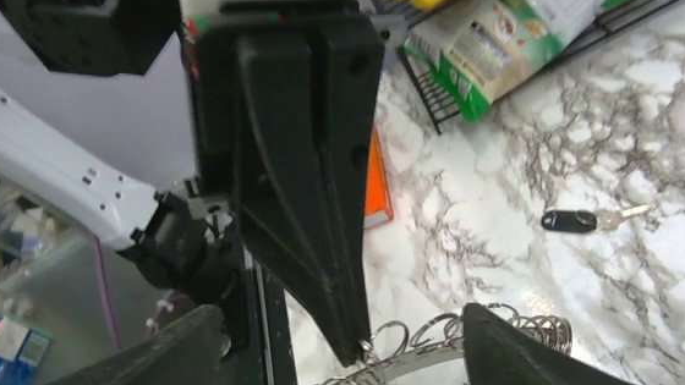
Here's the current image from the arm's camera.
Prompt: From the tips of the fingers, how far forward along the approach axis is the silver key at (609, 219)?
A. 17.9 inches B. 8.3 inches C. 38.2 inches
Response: B.

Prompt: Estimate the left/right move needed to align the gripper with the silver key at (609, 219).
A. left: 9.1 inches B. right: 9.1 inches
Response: B.

